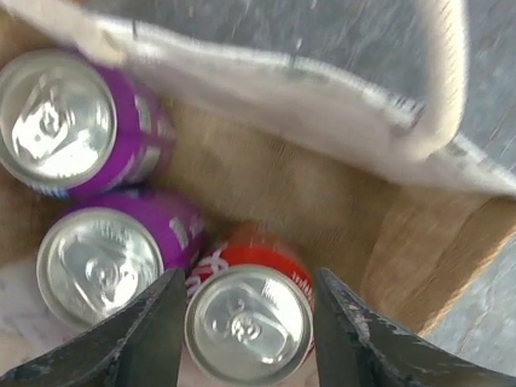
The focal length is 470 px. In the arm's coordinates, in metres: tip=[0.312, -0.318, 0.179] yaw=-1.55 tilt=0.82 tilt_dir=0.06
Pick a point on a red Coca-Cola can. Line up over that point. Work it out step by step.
Red Coca-Cola can: at (250, 289)
Going straight down, the gripper lands at: (252, 252)
Gap right in the picture ≈ -0.001 m
Gap up in the picture ≈ -0.014 m
Picture right, in the arm's axes = (cos(yaw), sin(yaw)) = (cos(-1.55), sin(-1.55)) = (0.021, -1.000)
Picture up, in the arm's axes = (-sin(yaw), cos(yaw)) = (1.000, 0.021)
Move = gap right · picture right + gap up · picture up = -0.001 · (0.021, -1.000) + (-0.014) · (1.000, 0.021) = (-0.014, 0.001) m
Goal = tip + move = (0.312, -0.318) + (-0.014, 0.001) = (0.298, -0.317) m
Distance to move = √((-0.014)² + 0.001²) = 0.014 m
Lined up to begin with (within 0.02 m)? 0.014 < 0.02, so yes
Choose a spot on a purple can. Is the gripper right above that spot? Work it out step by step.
Purple can: at (73, 126)
Going straight down, the gripper lands at: (252, 252)
Gap right in the picture ≈ -0.073 m
Gap up in the picture ≈ 0.054 m
Picture right, in the arm's axes = (cos(yaw), sin(yaw)) = (cos(-1.55), sin(-1.55)) = (0.021, -1.000)
Picture up, in the arm's axes = (-sin(yaw), cos(yaw)) = (1.000, 0.021)
Move = gap right · picture right + gap up · picture up = -0.073 · (0.021, -1.000) + 0.054 · (1.000, 0.021) = (0.052, 0.074) m
Goal = tip + move = (0.312, -0.318) + (0.052, 0.074) = (0.364, -0.244) m
Distance to move = √(0.052² + 0.074²) = 0.090 m
Lined up (within 0.02 m)? 0.090 ≥ 0.02, so no
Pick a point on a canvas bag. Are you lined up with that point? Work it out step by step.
Canvas bag: at (365, 174)
Going straight down, the gripper lands at: (252, 252)
Gap right in the picture ≈ 0.068 m
Gap up in the picture ≈ 0.037 m
Picture right, in the arm's axes = (cos(yaw), sin(yaw)) = (cos(-1.55), sin(-1.55)) = (0.021, -1.000)
Picture up, in the arm's axes = (-sin(yaw), cos(yaw)) = (1.000, 0.021)
Move = gap right · picture right + gap up · picture up = 0.068 · (0.021, -1.000) + 0.037 · (1.000, 0.021) = (0.038, -0.067) m
Goal = tip + move = (0.312, -0.318) + (0.038, -0.067) = (0.350, -0.385) m
Distance to move = √(0.038² + (-0.067)²) = 0.077 m
Lined up (within 0.02 m)? 0.077 ≥ 0.02, so no
